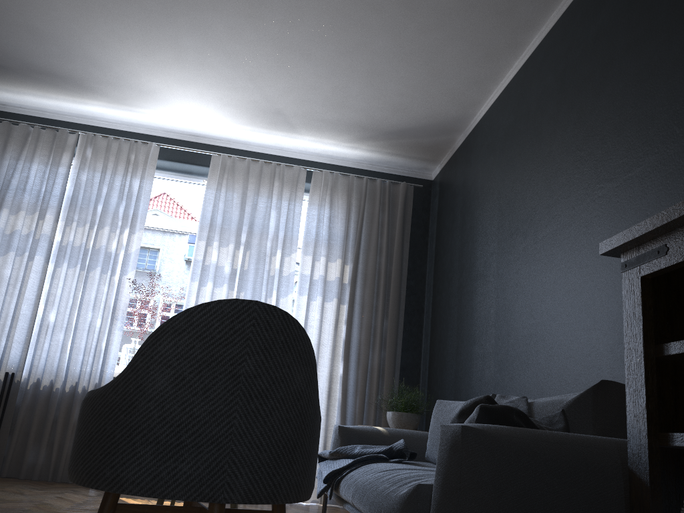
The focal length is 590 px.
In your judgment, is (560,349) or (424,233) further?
(424,233)

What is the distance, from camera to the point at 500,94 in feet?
13.7

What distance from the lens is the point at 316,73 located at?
14.0 ft

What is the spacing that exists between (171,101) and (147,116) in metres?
0.39

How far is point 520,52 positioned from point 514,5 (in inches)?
17.4

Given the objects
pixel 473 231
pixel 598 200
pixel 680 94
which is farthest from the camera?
pixel 473 231

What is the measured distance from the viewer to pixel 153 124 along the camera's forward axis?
17.2 ft

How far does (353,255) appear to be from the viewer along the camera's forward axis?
16.9 feet

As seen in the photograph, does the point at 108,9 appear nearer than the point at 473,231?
Yes

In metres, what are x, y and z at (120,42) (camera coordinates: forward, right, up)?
(4.13, -1.54, 1.56)

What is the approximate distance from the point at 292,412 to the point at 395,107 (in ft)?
11.7

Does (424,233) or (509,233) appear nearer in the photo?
(509,233)

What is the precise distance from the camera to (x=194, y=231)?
535 centimetres

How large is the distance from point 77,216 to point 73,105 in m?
0.98

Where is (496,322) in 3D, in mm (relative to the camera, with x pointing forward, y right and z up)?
(3698, 965, -352)

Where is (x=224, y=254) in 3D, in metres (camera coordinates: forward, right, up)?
(4.93, -0.98, 0.09)

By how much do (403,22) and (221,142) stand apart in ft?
7.60

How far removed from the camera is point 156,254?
5.27m

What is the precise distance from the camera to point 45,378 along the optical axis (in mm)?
4461

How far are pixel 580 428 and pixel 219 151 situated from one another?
4179 millimetres

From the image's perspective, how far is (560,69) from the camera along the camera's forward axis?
330cm

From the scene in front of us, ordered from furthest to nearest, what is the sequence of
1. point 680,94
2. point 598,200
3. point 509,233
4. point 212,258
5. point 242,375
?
point 212,258 > point 509,233 > point 598,200 > point 680,94 > point 242,375

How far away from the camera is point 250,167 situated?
5195 millimetres
